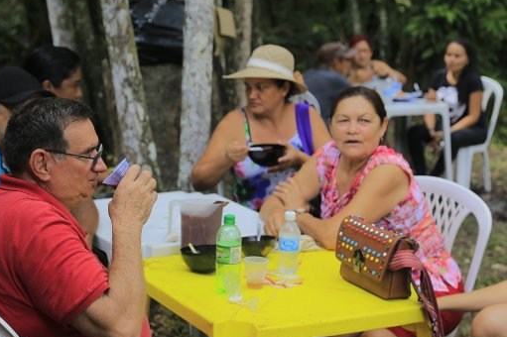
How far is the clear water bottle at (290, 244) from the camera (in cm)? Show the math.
Opposite edges: (290, 210), (287, 277)
True size ~ 24.1 cm
Apparent size = sqrt((290 - 287)**2 + (277 - 210)**2) = 67 px
Focal length ~ 750 px
Depth = focal length * true size / apparent size = 750 * 24.1 / 67 = 269.8 cm
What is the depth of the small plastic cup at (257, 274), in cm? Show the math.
Opposite edges: (256, 256), (256, 288)
True size ~ 10.6 cm
Apparent size = 288 - 256 = 32 px
Depth = focal length * true size / apparent size = 750 * 10.6 / 32 = 248.4 cm
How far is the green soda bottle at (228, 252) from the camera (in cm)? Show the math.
Opposite edges: (229, 213), (229, 300)
True size ~ 27.9 cm
Apparent size = 300 - 213 = 87 px
Depth = focal length * true size / apparent size = 750 * 27.9 / 87 = 240.5 cm
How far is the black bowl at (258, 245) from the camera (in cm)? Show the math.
Opposite edges: (241, 245), (275, 245)
True size ~ 12.5 cm
Apparent size = 275 - 241 = 34 px
Depth = focal length * true size / apparent size = 750 * 12.5 / 34 = 275.7 cm
